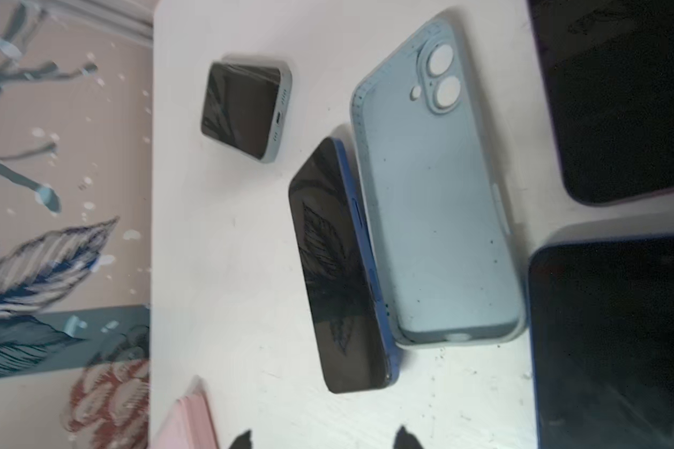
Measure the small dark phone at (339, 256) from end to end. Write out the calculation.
Actual size: about 14.8 cm
Edges: (318, 147), (365, 389)
Size in the image = sqrt((365 - 318)^2 + (389 - 147)^2) = 247 px
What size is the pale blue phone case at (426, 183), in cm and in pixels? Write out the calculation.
Actual size: about 15.6 cm
Edges: (397, 51), (463, 343)
Size in the image = sqrt((463 - 397)^2 + (343 - 51)^2) = 299 px
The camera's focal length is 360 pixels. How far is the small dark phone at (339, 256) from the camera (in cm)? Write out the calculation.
Depth = focal length * actual size / size in the image = 360 * 14.8 / 247 = 21.6 cm
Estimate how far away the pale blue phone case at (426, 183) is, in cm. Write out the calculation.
Depth = focal length * actual size / size in the image = 360 * 15.6 / 299 = 18.8 cm
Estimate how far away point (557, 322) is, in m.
0.140
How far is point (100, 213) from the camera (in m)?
0.599
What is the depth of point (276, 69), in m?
0.294
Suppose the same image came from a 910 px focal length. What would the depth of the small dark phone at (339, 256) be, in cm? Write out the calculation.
Depth = focal length * actual size / size in the image = 910 * 14.8 / 247 = 54.5 cm
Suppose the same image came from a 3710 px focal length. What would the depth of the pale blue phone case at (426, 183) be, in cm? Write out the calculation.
Depth = focal length * actual size / size in the image = 3710 * 15.6 / 299 = 193.6 cm
